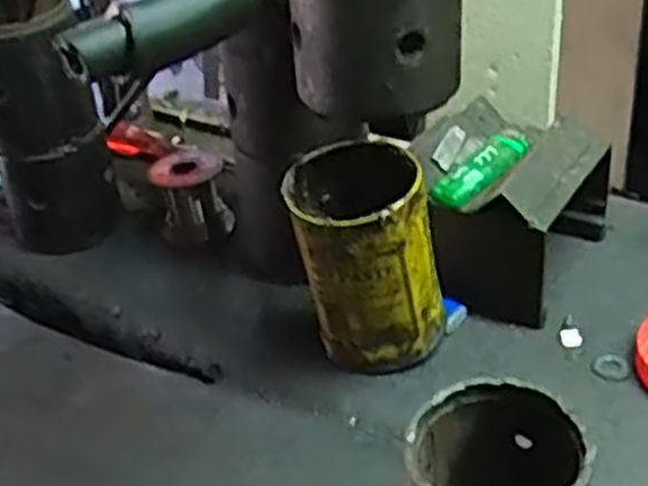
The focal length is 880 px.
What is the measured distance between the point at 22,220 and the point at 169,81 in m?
0.237

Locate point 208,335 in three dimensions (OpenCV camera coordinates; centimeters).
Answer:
(-7.4, 6.0, 57.2)

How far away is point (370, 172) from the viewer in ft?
1.684

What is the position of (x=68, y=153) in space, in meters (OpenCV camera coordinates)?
(-0.180, -0.063, 0.625)

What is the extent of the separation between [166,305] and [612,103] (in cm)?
66.3

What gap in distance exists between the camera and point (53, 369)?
1.821 ft

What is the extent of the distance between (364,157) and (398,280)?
0.081 meters

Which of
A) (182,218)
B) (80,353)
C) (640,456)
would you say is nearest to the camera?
(640,456)

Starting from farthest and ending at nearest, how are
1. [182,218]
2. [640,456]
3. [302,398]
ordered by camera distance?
[182,218], [302,398], [640,456]

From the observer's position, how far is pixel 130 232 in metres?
0.696

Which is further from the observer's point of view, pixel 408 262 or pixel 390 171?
pixel 390 171

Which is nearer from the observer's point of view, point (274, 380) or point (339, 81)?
point (339, 81)

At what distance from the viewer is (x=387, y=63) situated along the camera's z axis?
17.09 inches

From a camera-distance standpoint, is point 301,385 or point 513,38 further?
point 513,38

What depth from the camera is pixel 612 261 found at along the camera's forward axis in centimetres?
58.7

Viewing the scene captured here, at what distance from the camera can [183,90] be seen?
0.839m

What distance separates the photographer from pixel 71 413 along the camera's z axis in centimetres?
51.9

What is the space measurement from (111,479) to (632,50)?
2.637 feet

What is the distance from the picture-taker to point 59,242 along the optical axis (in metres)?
0.660

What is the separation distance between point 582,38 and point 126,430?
72.1 centimetres

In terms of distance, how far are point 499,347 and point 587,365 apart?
52mm

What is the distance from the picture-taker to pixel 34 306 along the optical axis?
0.669m

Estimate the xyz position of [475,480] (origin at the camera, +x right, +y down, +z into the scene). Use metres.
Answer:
(0.063, 0.099, 0.364)
